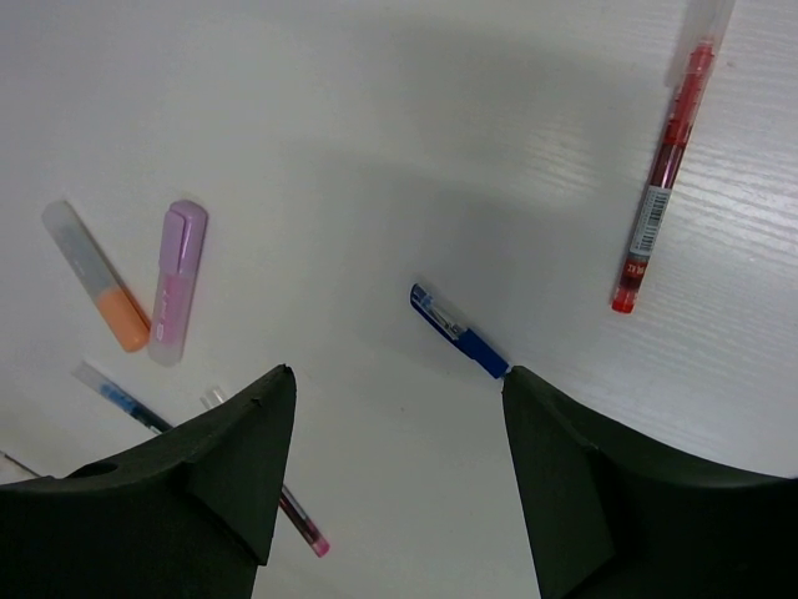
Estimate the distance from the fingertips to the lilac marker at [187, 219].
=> ~8.4 inches
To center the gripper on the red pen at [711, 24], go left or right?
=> right
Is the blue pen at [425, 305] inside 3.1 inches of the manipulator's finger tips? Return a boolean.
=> false
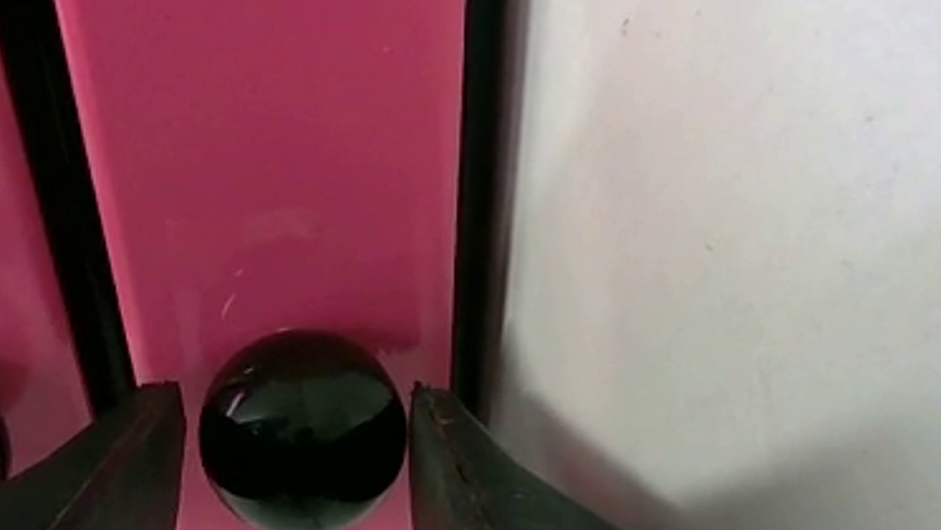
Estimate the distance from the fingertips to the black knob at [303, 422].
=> ~0.3 inches
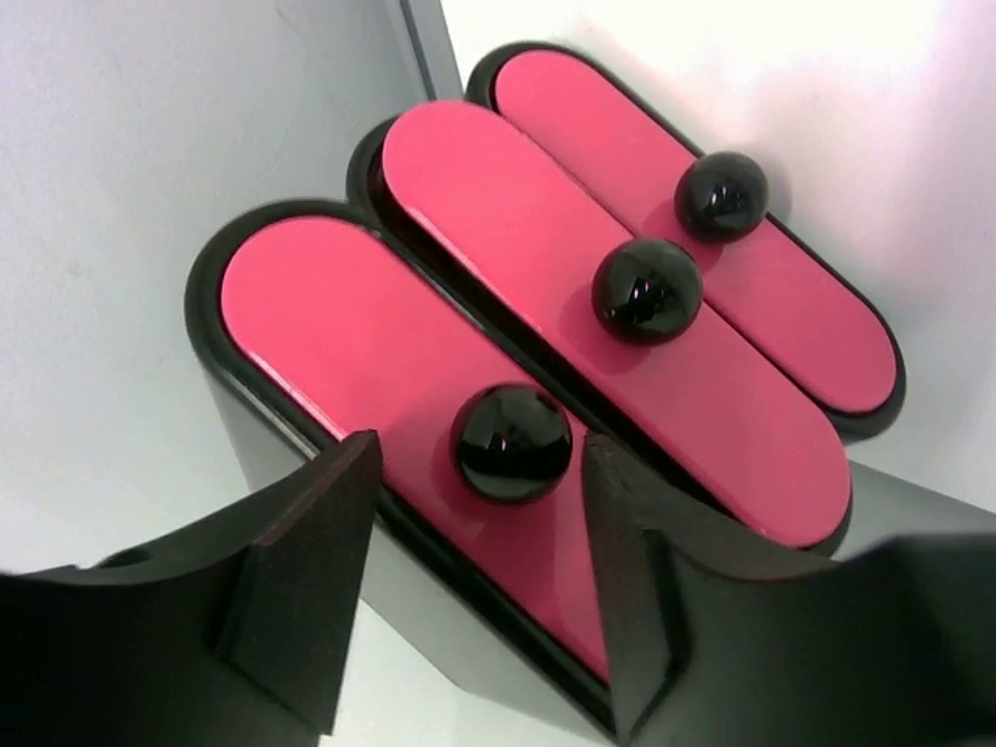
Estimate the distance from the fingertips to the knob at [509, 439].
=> ~0.7 inches
